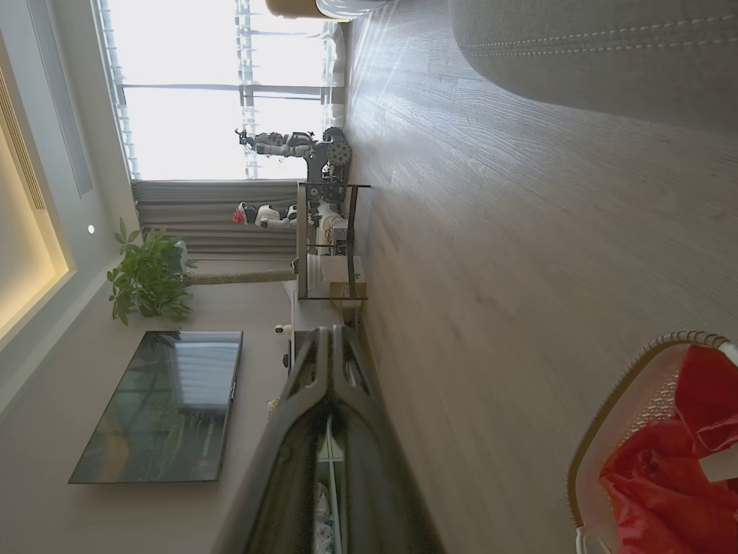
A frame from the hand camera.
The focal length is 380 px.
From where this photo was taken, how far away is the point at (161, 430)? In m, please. 2.111 m
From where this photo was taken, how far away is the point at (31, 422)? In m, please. 2.183 m
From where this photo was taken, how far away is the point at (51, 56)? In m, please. 2.870 m
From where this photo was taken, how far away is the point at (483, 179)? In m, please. 0.972 m
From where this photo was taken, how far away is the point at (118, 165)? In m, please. 3.497 m
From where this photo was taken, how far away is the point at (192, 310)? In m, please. 3.088 m
